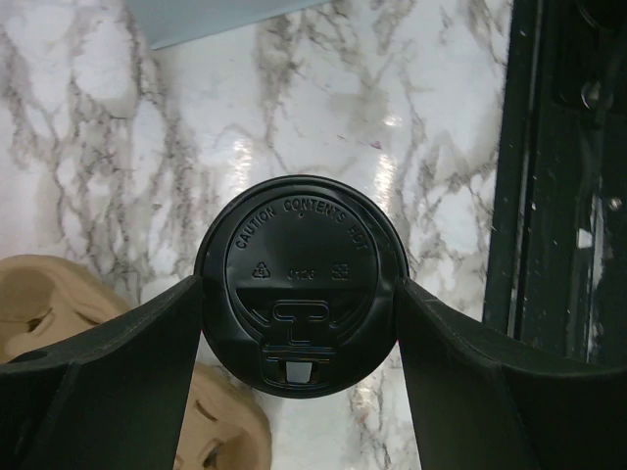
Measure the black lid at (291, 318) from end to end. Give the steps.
Real span ≈ 8.5 cm
Edge pixels: (278, 395), (317, 177)
Span in pixels = √((317 - 278)² + (395 - 177)²) = 221 px
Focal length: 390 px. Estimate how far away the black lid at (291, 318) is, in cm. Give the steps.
Distance from the camera = focal length × real span / span in pixels = 390 × 8.5 / 221 = 15.0 cm
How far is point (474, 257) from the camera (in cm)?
32.5
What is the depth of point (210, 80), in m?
0.31
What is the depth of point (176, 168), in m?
0.30
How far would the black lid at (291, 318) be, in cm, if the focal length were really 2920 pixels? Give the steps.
Distance from the camera = focal length × real span / span in pixels = 2920 × 8.5 / 221 = 112.3 cm
